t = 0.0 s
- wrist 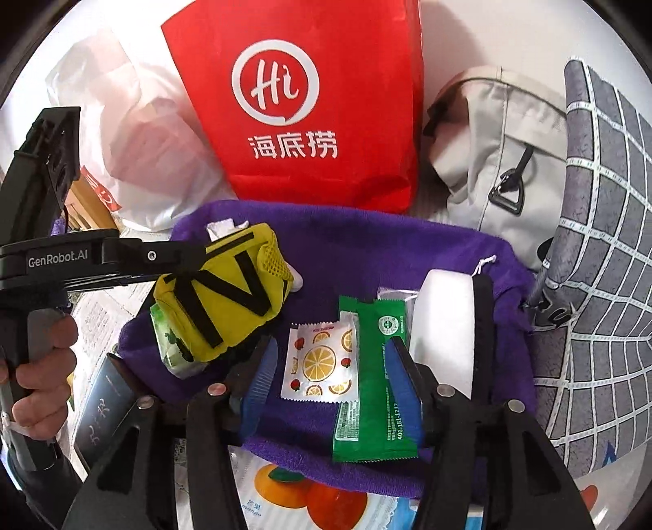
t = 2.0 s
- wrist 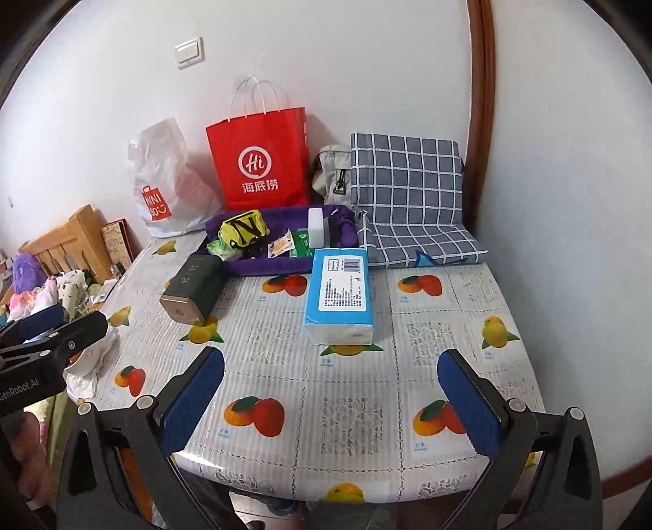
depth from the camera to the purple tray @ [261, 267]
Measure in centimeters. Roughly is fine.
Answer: 46
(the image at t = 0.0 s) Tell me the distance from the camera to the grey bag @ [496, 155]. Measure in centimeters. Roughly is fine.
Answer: 16
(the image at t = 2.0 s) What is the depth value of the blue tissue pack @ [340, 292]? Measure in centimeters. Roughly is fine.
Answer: 36
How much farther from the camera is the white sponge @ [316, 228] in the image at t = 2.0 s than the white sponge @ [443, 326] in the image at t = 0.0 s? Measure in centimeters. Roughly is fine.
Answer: 35
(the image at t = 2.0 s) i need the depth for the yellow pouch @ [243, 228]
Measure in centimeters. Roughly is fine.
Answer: 51
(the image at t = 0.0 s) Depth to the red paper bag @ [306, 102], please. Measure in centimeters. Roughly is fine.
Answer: 17
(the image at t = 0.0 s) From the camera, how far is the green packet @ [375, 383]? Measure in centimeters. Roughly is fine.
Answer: 16
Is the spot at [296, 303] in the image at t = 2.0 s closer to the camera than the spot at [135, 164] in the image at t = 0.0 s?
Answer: no
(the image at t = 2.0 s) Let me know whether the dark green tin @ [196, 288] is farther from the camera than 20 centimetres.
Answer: yes
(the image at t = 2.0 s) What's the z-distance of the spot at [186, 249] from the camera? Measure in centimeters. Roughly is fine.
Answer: 57
